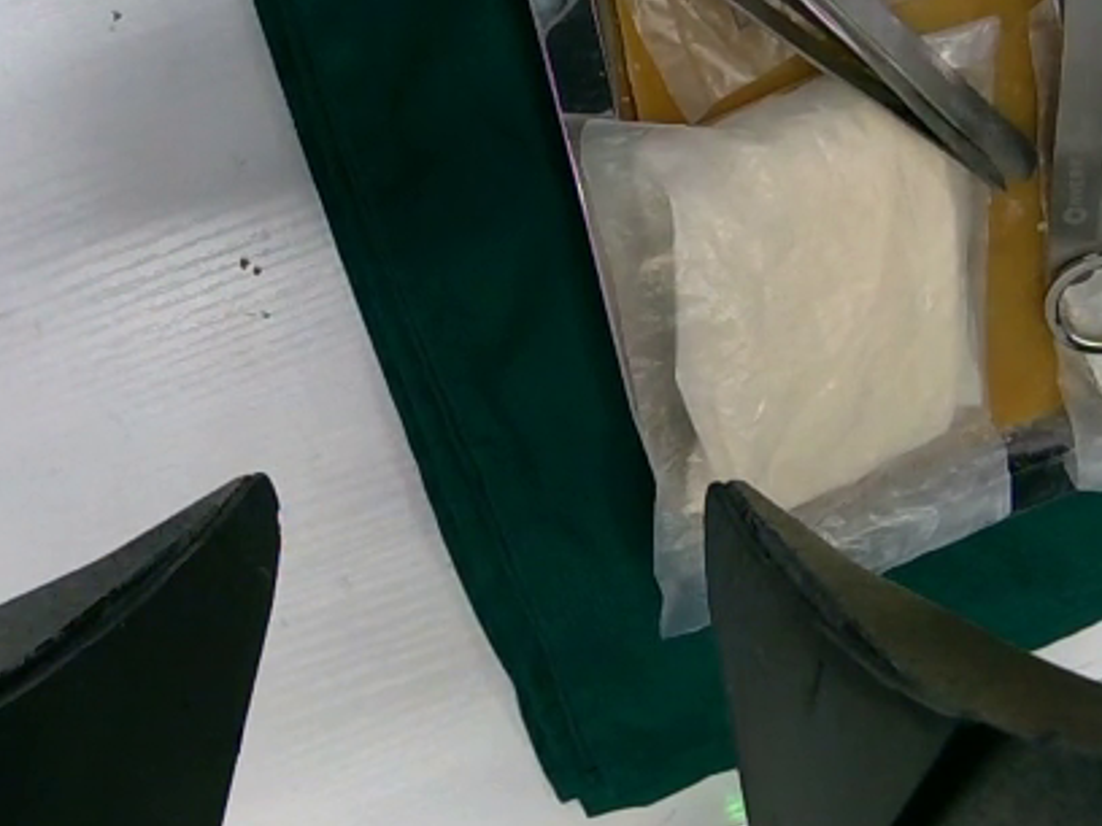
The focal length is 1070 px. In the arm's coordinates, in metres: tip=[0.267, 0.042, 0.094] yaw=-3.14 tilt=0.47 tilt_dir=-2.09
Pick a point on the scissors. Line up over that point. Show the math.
Scissors: pixel (1087, 44)
Going straight down, the gripper lands at: (419, 291)
Gap right in the picture: about 0.141 m
Gap up in the picture: about 0.044 m
Picture right, in the arm's axes = (cos(yaw), sin(yaw)) = (cos(-3.14), sin(-3.14)) = (-1.000, -0.002)
Picture up, in the arm's axes = (-sin(yaw), cos(yaw)) = (0.002, -1.000)
Move = gap right * picture right + gap up * picture up = 0.141 * (-1.000, -0.002) + 0.044 * (0.002, -1.000) = (-0.141, -0.044) m
New position = tip + move = (0.267, 0.042) + (-0.141, -0.044) = (0.126, -0.002) m
Length of the move = sqrt((-0.141)^2 + (-0.044)^2) = 0.148 m
Lined up to begin with (within 0.02 m)? 0.148 >= 0.02, so no
